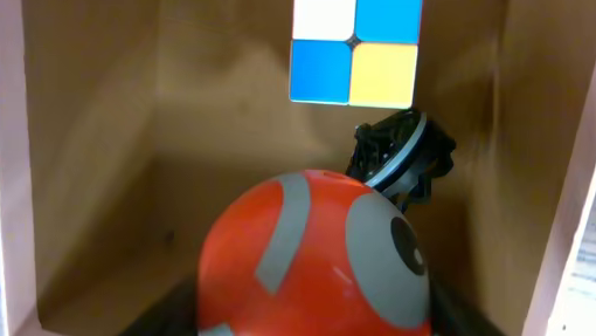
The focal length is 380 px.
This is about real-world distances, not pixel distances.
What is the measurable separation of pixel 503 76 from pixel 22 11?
0.650ft

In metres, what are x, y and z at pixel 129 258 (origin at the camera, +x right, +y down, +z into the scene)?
(-0.096, 0.051, 0.217)

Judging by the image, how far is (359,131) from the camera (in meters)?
0.172

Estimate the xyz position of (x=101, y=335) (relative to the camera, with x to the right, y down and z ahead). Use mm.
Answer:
(-80, 67, 156)

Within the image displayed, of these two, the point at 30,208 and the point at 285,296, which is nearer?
the point at 285,296

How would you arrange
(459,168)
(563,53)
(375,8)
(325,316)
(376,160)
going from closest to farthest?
1. (325,316)
2. (563,53)
3. (375,8)
4. (376,160)
5. (459,168)

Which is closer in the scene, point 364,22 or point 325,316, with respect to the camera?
point 325,316

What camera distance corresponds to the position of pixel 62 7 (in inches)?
5.75

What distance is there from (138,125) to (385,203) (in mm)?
172

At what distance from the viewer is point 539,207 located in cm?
11.7

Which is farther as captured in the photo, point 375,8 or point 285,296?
point 375,8

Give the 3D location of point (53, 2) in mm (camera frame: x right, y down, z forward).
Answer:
(-93, -63, 141)

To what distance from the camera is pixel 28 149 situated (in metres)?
0.141

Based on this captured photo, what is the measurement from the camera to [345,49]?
5.90 inches

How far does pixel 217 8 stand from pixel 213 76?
0.037 meters

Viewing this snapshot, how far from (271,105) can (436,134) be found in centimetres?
9.3

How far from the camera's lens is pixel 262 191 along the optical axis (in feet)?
0.274

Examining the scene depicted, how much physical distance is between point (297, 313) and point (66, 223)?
142mm

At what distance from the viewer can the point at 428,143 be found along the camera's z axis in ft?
0.519

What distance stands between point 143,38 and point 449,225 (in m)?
0.195

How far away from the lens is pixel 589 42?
3.93 inches

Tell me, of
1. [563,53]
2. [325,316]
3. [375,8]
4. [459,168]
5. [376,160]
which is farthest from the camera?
[459,168]

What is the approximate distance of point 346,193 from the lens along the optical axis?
0.079 m
